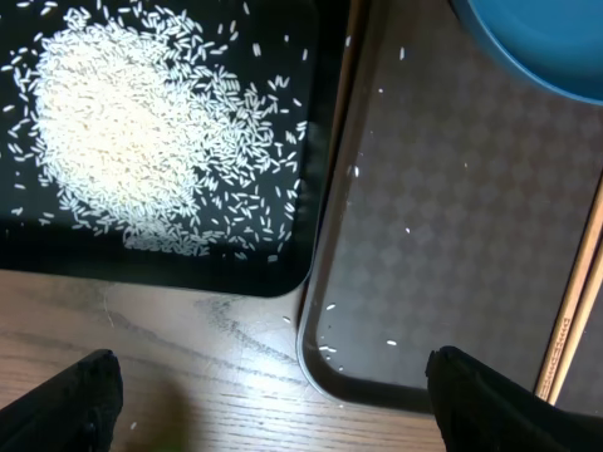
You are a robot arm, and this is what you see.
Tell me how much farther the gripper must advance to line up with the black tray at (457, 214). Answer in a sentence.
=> The approach depth from the fingertips to the black tray at (457, 214) is about 7 in.
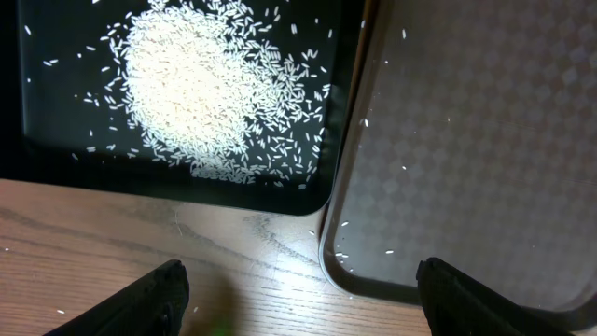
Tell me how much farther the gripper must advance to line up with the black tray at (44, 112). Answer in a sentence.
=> The approach depth from the fingertips to the black tray at (44, 112) is about 7 in.
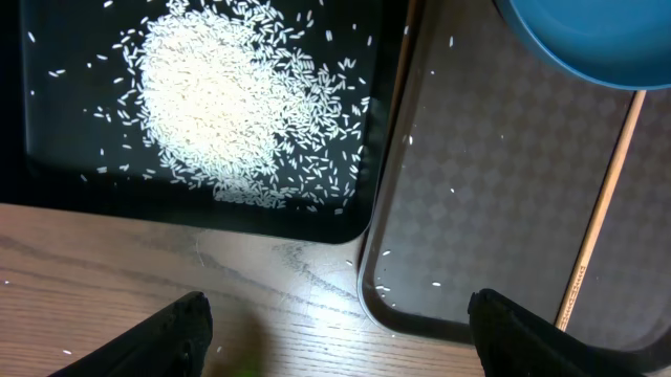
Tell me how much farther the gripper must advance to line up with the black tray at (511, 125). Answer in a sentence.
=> The approach depth from the fingertips to the black tray at (511, 125) is about 7 in.
